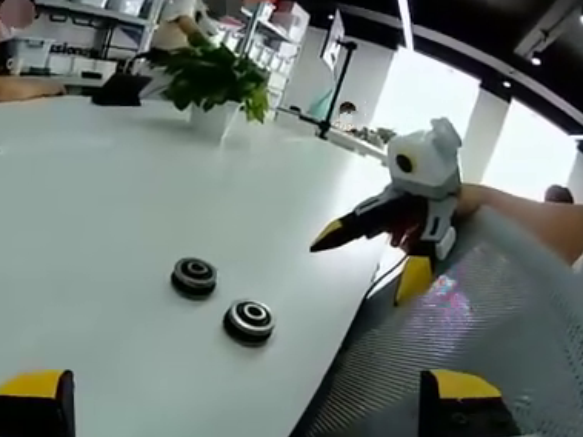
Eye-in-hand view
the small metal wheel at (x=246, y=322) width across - 0.04 metres
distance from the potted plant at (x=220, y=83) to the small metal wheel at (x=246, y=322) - 0.78 metres
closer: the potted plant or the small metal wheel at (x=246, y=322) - The small metal wheel
